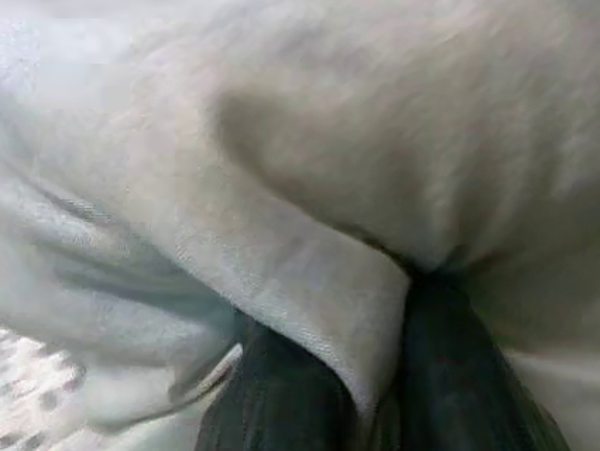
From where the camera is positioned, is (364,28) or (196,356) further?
(196,356)

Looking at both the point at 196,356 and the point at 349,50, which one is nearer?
the point at 349,50

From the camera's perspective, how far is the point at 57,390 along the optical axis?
0.215m

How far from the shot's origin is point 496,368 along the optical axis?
0.062 metres

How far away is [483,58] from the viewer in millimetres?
69

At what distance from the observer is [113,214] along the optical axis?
0.240 feet

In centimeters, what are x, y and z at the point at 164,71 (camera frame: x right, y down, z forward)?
(-1.6, -1.8, 7.1)

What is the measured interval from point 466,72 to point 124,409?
0.079 m

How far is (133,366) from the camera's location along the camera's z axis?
0.324ft

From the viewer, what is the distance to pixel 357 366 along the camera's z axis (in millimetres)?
64

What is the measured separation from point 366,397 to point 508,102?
0.128 ft

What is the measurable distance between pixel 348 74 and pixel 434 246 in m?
0.025

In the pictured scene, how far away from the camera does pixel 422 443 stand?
0.060 metres

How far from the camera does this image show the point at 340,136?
0.223 feet

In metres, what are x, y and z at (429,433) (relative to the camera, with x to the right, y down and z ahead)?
(0.014, 0.022, 0.059)

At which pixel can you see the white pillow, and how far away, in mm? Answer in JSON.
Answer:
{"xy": [325, 140], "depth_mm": 68}

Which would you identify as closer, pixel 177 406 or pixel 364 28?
pixel 364 28

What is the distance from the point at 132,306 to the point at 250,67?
42mm
